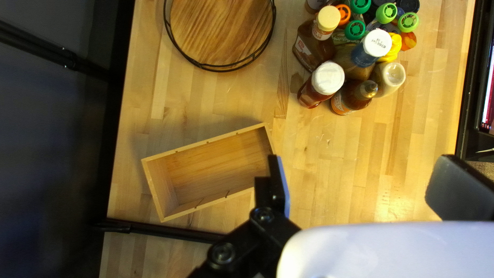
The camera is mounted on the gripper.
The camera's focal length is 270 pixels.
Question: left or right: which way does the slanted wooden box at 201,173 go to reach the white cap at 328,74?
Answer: right

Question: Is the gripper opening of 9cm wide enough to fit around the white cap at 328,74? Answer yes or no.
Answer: yes

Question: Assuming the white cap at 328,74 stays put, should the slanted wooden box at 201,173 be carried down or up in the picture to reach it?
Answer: up

